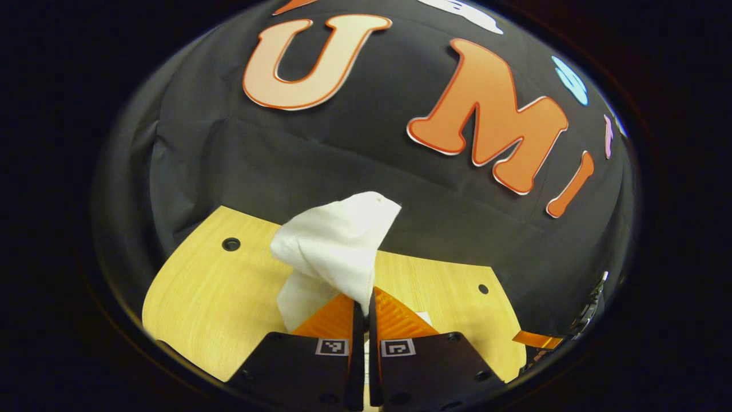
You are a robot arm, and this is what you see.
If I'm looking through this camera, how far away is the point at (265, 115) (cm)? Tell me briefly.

Along the camera's viewing axis, the point at (265, 115) is 31.5 centimetres out.

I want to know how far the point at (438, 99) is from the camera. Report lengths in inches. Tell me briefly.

In this image, the depth of the point at (438, 99) is roughly 10.2 inches.

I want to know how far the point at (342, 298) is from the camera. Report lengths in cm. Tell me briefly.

The estimated depth of the point at (342, 298) from the camera is 11.3 centimetres.

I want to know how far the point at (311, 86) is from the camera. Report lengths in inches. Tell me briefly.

The estimated depth of the point at (311, 86) from the camera is 10.6 inches.

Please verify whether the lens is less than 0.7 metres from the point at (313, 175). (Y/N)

Y

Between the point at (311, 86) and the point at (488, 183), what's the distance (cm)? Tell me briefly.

Going straight from the point at (311, 86) to the point at (488, 183) covers 45.1 centimetres.

